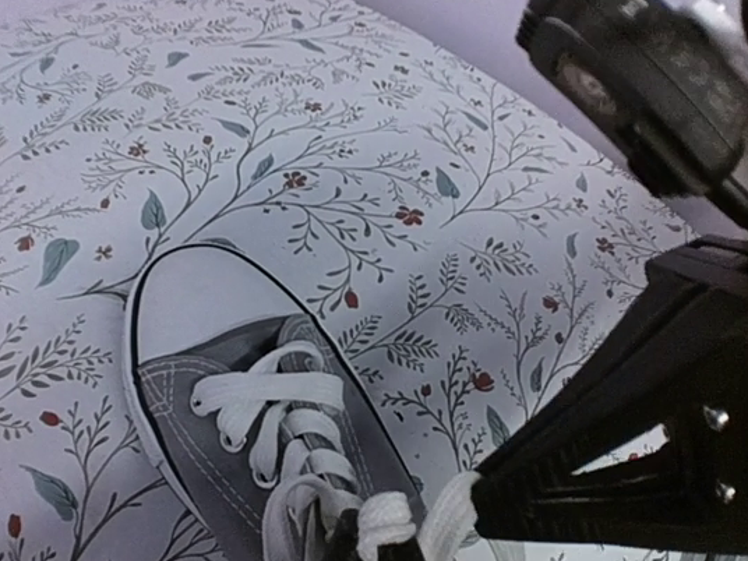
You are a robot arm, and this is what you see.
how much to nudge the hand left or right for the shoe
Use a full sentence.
For the fingers to line up with the shoe, the hand should shift 1.4 inches left.
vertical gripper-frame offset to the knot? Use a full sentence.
In the wrist camera image, the vertical offset of the knot from the gripper's pointing line is 0.4 inches up.
